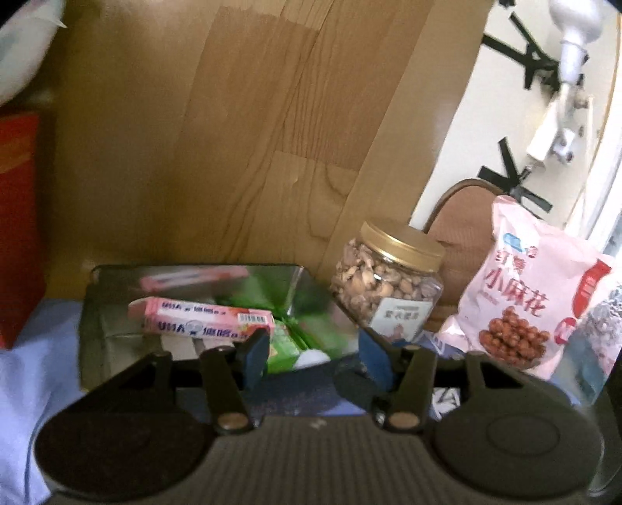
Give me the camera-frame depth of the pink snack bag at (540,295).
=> 28.9 cm
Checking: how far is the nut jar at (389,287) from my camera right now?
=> 25.2 cm
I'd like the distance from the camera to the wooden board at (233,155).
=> 24.1 cm
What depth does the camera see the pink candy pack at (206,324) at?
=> 23.0 cm
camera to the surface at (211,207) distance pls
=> 26.6 cm
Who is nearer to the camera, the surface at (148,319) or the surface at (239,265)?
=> The surface at (148,319)
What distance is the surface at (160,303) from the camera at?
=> 21.5 cm
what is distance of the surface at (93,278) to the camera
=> 17.1 cm
